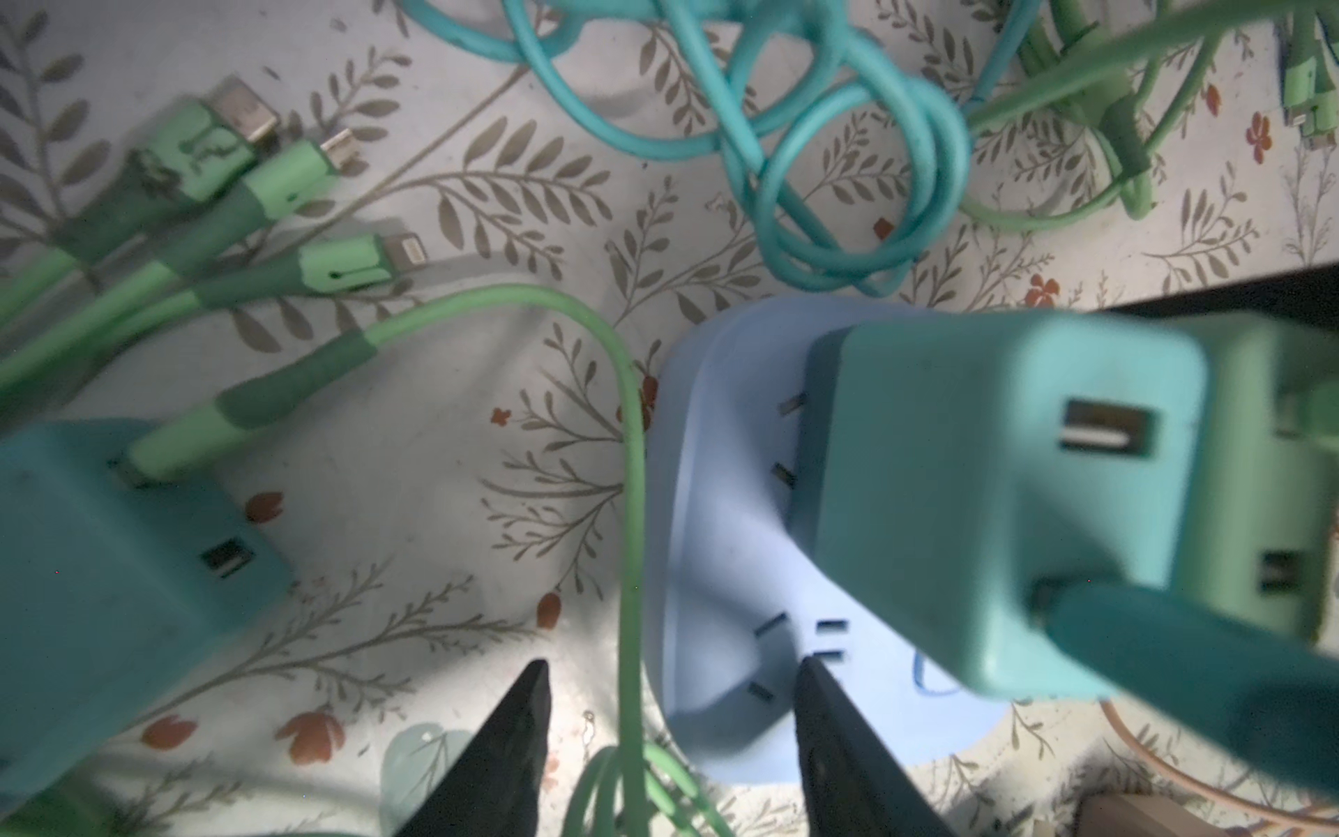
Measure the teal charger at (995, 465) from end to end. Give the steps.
True size ≈ 3.8 cm
Edge pixels: (970, 688), (1014, 311)
Size in pixels = sqrt((1014 - 970)^2 + (688 - 311)^2) = 380 px
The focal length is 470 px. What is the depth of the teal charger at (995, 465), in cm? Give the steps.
Distance from the camera = focal length * true size / size in pixels = 470 * 3.8 / 380 = 4.7 cm
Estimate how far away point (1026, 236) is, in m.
0.151
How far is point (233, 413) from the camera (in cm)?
7.8
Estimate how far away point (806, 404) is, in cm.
9.0
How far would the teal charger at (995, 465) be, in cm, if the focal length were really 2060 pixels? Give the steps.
Distance from the camera = focal length * true size / size in pixels = 2060 * 3.8 / 380 = 20.6 cm
